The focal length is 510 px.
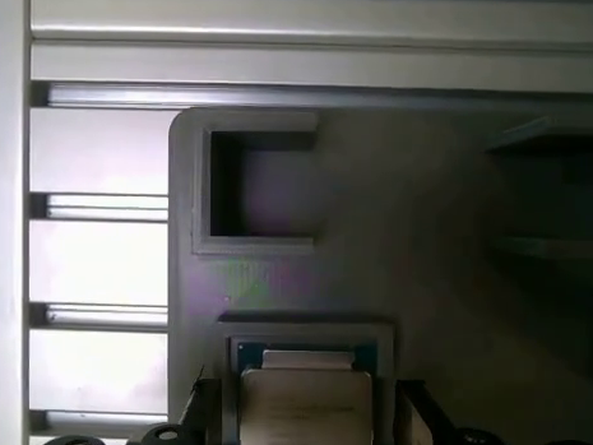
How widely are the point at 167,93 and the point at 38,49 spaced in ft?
0.159

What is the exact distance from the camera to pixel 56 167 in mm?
176

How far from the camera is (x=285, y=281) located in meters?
0.172

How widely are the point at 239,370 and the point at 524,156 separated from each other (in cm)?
11.9

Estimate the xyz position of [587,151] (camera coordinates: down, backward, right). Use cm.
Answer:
(-2.2, -15.9, 8.9)

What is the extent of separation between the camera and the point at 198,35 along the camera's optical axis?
17.7 centimetres

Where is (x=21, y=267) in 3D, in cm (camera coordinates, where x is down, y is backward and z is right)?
(1.6, -17.5, -9.9)

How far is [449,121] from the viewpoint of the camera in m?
0.174

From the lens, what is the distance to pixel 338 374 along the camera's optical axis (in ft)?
0.519

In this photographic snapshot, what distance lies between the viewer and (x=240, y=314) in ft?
0.560

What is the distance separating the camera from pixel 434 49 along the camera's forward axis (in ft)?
0.591

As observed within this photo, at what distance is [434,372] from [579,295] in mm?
56

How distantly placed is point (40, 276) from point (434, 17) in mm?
167

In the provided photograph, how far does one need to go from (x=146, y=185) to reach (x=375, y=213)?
0.265 feet

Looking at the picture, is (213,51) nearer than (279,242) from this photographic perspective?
No

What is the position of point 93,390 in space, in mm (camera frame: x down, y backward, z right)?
(61, -177, -74)

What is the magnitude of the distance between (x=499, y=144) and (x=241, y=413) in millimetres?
119

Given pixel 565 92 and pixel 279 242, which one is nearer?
pixel 279 242

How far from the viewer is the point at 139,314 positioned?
0.583 feet

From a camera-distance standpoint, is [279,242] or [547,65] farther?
[547,65]

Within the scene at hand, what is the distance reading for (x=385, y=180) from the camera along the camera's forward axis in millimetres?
173
